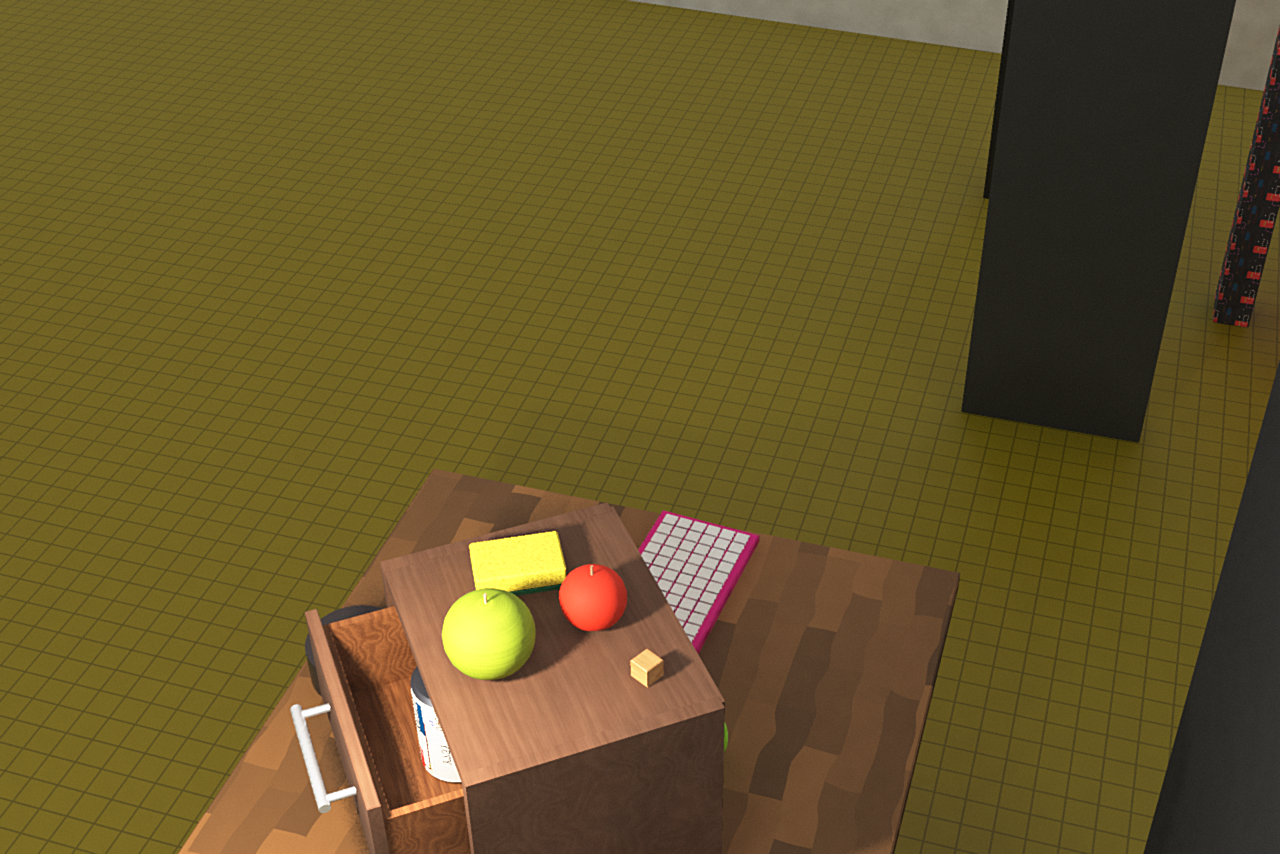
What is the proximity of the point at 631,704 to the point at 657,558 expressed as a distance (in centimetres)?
55.6

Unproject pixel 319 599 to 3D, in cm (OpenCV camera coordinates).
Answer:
(-56.8, 30.6, 286.6)

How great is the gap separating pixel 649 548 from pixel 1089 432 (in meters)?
1.495

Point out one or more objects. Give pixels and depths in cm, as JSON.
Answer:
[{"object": "cube", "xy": [647, 667], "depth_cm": 143.2}]

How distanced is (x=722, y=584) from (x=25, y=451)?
1843mm

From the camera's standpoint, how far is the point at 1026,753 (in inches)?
100.81

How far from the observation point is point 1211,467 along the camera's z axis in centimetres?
311.2

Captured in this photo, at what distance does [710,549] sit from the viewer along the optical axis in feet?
6.528

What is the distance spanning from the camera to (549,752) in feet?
4.538

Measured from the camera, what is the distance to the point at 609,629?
149.9cm

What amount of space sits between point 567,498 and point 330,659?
637 millimetres

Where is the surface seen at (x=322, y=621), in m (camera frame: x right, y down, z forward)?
(-0.364, 0.223, 1.854)

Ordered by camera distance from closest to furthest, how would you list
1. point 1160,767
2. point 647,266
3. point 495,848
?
point 495,848 < point 1160,767 < point 647,266

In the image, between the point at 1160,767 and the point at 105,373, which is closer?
the point at 1160,767

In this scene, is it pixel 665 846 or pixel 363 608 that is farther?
pixel 363 608

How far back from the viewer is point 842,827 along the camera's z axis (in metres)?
1.670

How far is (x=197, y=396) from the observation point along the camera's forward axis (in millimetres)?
3352

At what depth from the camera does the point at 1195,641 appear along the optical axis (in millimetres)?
2747
